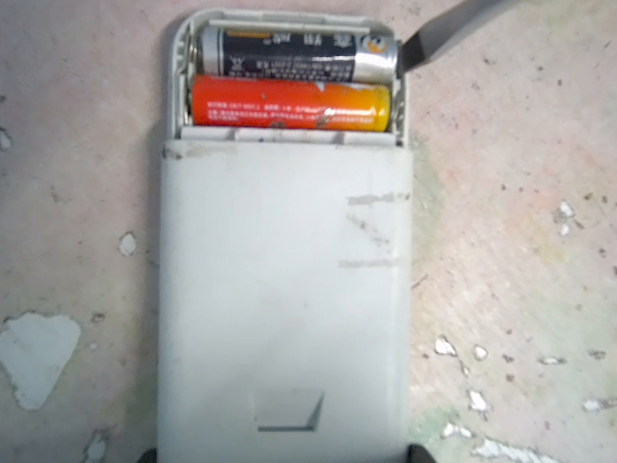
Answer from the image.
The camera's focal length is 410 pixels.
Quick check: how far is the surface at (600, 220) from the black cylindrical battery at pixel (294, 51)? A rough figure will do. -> 9 cm
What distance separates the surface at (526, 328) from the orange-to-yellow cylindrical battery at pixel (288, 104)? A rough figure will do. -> 8 cm
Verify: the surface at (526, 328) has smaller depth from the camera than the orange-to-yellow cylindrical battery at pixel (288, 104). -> no
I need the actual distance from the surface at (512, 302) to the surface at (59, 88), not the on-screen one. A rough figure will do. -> 12 cm
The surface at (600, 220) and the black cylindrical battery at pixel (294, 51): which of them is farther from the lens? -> the surface at (600, 220)
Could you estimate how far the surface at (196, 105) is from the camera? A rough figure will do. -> 9 cm
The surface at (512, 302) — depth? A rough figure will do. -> 11 cm
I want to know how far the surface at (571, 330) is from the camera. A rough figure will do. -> 11 cm
